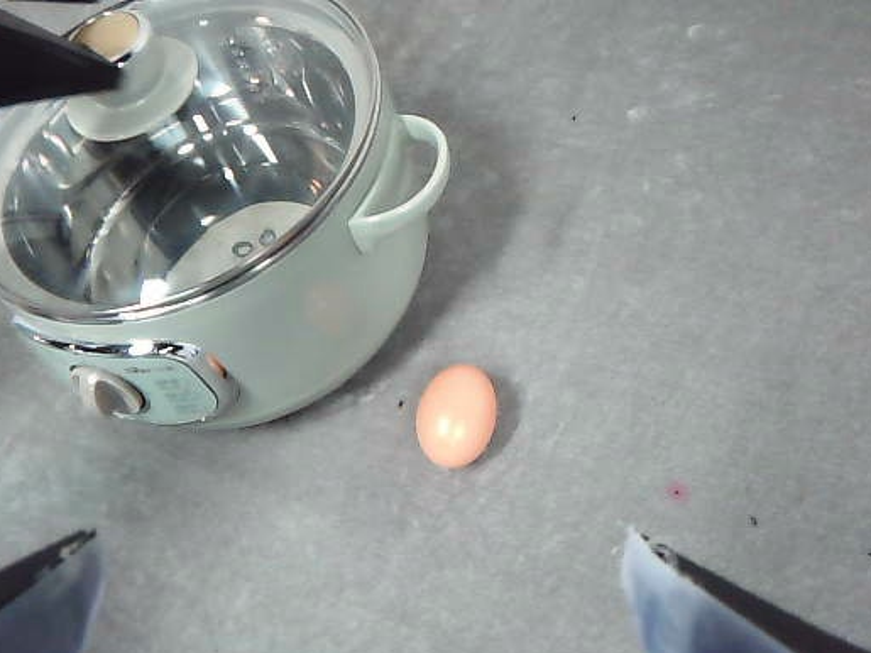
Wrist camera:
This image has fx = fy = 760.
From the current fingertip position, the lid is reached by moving 17 cm left, 1 cm up and 40 cm forward.
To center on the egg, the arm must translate right.
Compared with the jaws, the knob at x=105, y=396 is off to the left.
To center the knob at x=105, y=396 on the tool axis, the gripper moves 14 cm left and 7 cm down.
